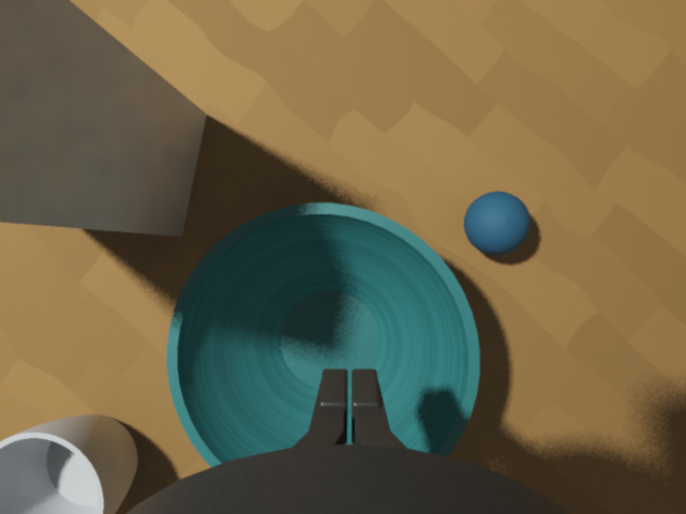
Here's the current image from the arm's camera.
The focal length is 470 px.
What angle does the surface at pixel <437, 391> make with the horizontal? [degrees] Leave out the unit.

54

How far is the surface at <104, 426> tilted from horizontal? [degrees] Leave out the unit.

78

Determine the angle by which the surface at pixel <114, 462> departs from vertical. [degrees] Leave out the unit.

7

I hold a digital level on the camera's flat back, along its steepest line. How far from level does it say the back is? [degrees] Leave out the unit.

4

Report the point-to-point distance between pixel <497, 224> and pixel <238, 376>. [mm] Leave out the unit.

125

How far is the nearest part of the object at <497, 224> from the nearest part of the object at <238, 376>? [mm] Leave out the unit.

27

